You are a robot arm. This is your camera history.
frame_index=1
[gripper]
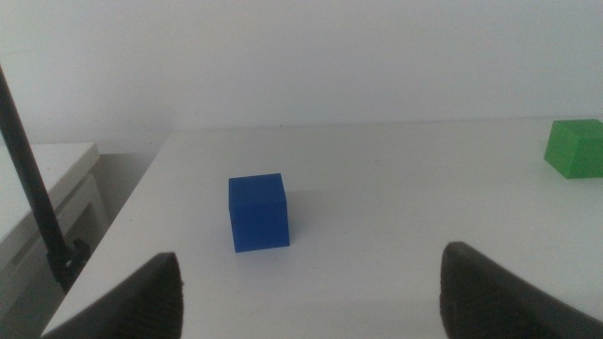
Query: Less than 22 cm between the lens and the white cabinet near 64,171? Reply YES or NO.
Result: NO
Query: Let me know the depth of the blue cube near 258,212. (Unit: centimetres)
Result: 36 cm
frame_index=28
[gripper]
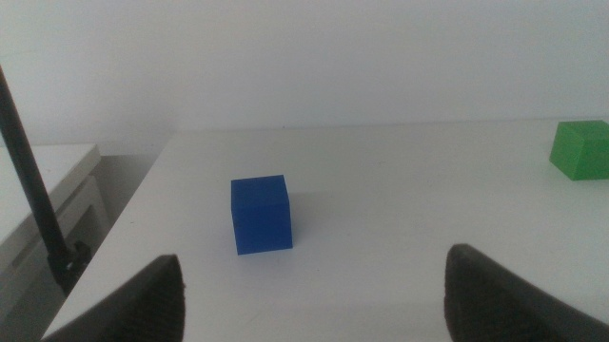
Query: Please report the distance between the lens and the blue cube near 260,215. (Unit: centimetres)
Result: 36 cm
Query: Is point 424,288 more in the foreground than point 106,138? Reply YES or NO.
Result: YES
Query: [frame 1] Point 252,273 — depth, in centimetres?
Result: 36 cm
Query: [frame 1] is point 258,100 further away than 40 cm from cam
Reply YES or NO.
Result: YES
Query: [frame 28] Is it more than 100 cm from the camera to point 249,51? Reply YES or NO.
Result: NO
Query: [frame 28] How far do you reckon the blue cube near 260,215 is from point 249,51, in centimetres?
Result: 31 cm
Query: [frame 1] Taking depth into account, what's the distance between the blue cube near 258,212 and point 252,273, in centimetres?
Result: 5 cm
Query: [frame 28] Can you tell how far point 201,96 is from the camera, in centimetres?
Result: 62 cm
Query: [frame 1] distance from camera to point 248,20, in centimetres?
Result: 57 cm
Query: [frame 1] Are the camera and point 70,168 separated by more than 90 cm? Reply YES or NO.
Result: NO
